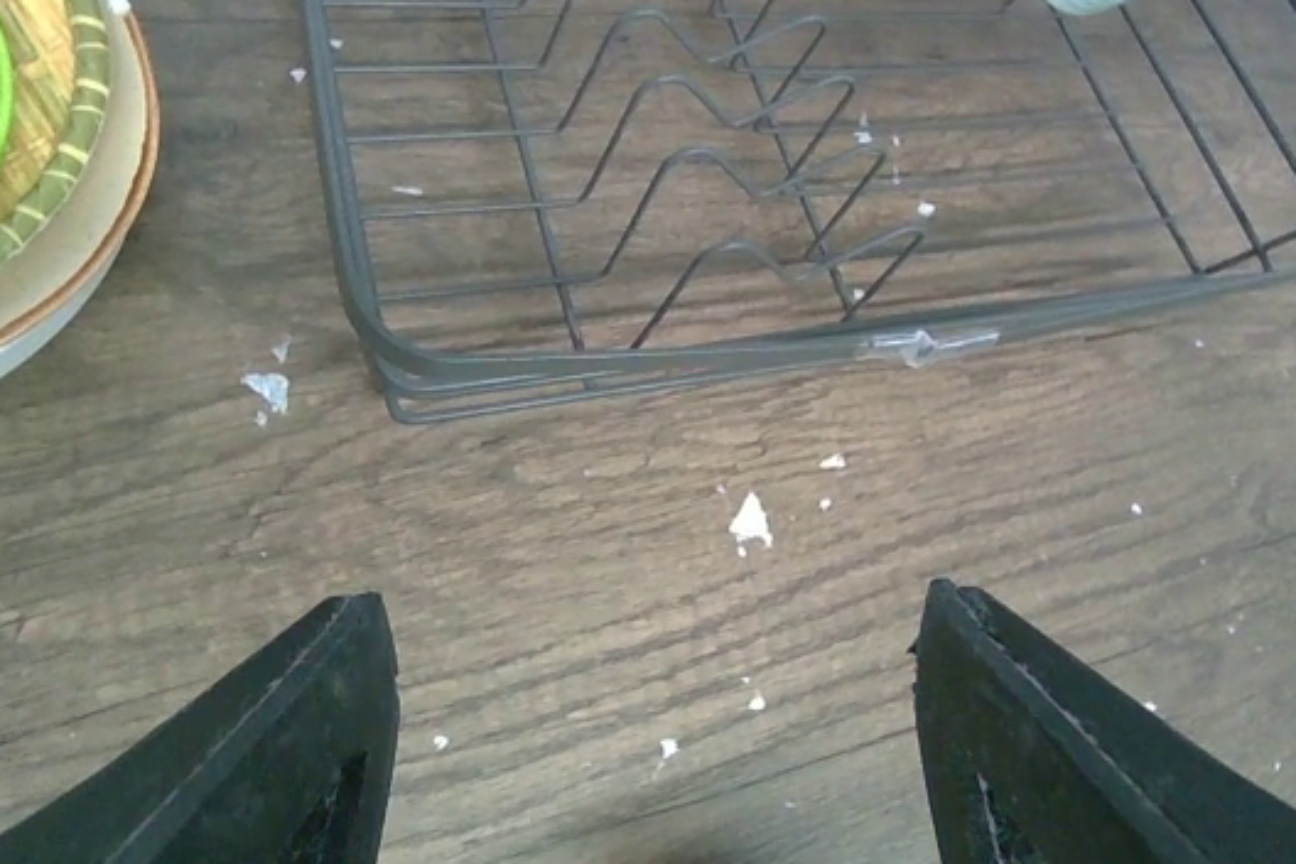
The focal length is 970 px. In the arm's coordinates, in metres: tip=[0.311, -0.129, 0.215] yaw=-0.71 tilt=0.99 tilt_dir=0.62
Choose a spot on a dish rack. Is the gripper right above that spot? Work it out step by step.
Dish rack: pixel (703, 94)
Spot straight below the gripper: (406, 765)
Offset right in the picture ≈ 0.093 m
Offset up in the picture ≈ 0.257 m
Picture right, in the arm's axes = (cos(yaw), sin(yaw)) = (cos(-0.71), sin(-0.71)) = (0.758, -0.652)
Picture up, in the arm's axes = (-sin(yaw), cos(yaw)) = (0.652, 0.758)
Move = offset right × picture right + offset up × picture up = 0.093 × (0.758, -0.652) + 0.257 × (0.652, 0.758) = (0.238, 0.134) m
New position = tip + move = (0.311, -0.129) + (0.238, 0.134) = (0.549, 0.005) m
Distance to move = √(0.238² + 0.134²) = 0.273 m
Lined up (within 0.02 m)? 0.273 ≥ 0.02, so no
